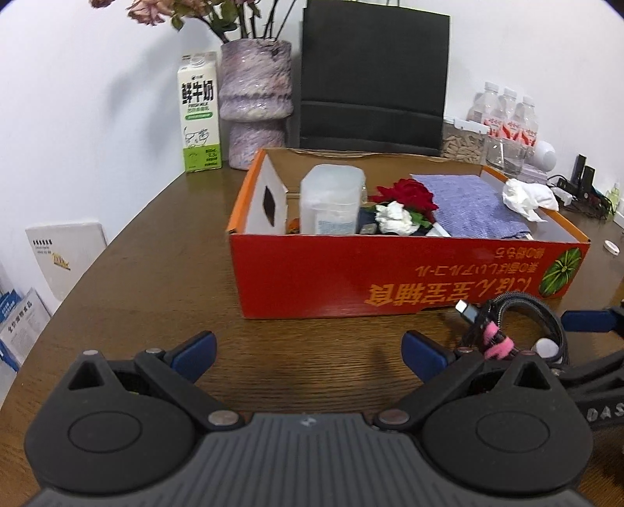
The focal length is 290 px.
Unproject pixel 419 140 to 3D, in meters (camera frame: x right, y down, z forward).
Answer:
(0.196, -0.216, 0.465)

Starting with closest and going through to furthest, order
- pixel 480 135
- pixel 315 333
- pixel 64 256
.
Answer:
pixel 315 333
pixel 480 135
pixel 64 256

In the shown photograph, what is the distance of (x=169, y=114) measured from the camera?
1.750 ft

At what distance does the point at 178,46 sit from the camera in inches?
17.60

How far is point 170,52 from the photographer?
452 mm

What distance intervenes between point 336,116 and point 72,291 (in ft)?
1.504

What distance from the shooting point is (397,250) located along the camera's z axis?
172 mm

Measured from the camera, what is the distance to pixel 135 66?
18.07 inches

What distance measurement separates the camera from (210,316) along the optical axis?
0.686ft

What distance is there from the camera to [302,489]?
0.126 ft

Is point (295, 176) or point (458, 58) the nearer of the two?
point (295, 176)

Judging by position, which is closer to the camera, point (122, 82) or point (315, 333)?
point (315, 333)

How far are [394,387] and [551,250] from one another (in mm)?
175

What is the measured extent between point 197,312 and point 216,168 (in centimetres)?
39.0

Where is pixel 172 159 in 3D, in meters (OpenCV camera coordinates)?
(-0.319, -0.235, 0.595)

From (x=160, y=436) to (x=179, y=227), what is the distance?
0.316 metres

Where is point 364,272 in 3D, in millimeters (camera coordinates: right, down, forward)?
(34, 7, 181)

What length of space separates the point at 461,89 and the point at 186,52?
602 millimetres

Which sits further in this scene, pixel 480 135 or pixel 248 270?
pixel 480 135

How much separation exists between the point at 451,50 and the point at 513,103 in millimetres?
187

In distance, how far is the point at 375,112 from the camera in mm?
445

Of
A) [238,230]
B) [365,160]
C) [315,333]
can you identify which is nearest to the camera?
[238,230]

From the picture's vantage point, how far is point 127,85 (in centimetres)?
48.2
